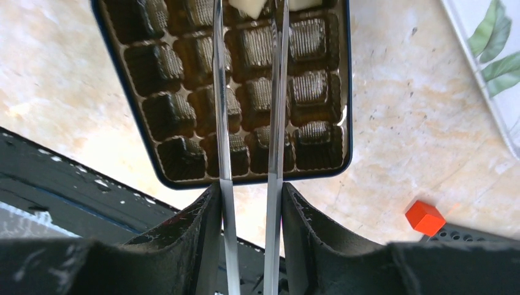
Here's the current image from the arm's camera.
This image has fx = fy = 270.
How far would my fingertips travel in a straight line to get to the brown cell insert seen at [318, 138]? Answer in a sentence.
The distance separating the brown cell insert seen at [318, 138] from the fingertips is 11.1 cm.
How far left/right must the TCP travel to sit in line with the leaf-print tray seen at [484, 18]? Answer in a sentence.
The arm's lateral step to align the jaws with the leaf-print tray is 18.9 cm right.
How far should I advance the hand so its fingertips are level with the leaf-print tray? Answer in a sentence.
Along where the gripper points, the separation between its tips and the leaf-print tray is 14.0 cm.
